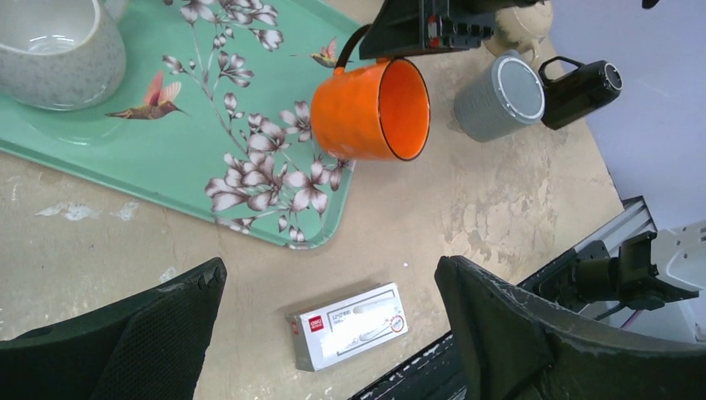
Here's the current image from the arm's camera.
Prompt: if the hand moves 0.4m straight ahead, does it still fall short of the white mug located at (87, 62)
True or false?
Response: False

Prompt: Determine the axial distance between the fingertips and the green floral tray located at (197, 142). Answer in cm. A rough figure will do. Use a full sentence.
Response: Moving straight along its axis, the tool tip reaches the level of the green floral tray located at (197, 142) after 20cm.

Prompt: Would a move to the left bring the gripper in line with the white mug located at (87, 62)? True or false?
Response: True

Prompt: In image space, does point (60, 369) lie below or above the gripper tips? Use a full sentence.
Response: Point (60, 369) appears below the gripper tips in the image.

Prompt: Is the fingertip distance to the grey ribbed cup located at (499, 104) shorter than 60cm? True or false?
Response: True

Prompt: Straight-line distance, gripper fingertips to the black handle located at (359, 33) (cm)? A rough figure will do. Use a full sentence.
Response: The Euclidean distance from the gripper fingertips to the black handle located at (359, 33) is 25cm.

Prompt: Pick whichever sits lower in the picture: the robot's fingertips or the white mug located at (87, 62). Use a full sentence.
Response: In the picture, the robot's fingertips appear lower than the white mug located at (87, 62).

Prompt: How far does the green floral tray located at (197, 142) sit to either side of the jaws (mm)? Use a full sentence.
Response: In the left-right direction, the green floral tray located at (197, 142) is displaced from the claw by 150mm left.

